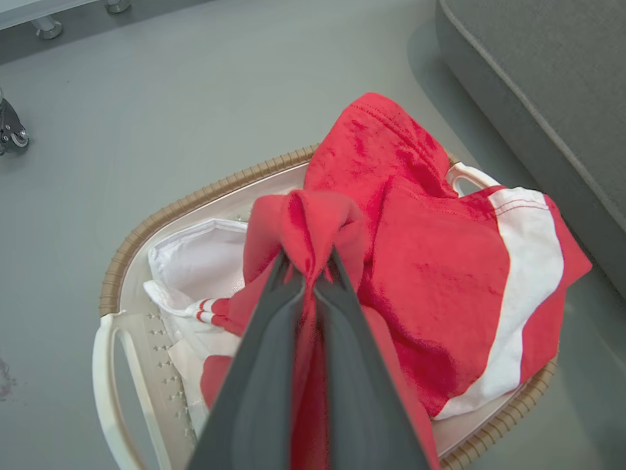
1. What's the distance to the surface at [606, 134] from the camera position in cm? Tell me briefly.
Depth: 29 cm.
2. Can you tell me which is farther away, the surface at [487, 327] or the surface at [231, 121]? Tell me briefly.
The more distant is the surface at [231, 121].
3. What is the distance between the surface at [204, 36] and the surface at [487, 327], measured point to point in cm? Tell me briefly.
Approximately 53 cm.
4. hey which is further back, the surface at [204, 36] or the surface at [36, 255]
Tell me briefly.
The surface at [204, 36] is deeper.
5. Could you estimate how far the surface at [156, 36] is from the camera in cm? Tell me briefly.
The surface at [156, 36] sits about 46 cm away.
6. Tell me how far it is between the surface at [606, 134] and the surface at [156, 36]. Measure in cm. Tell me briefly.
Roughly 58 cm.
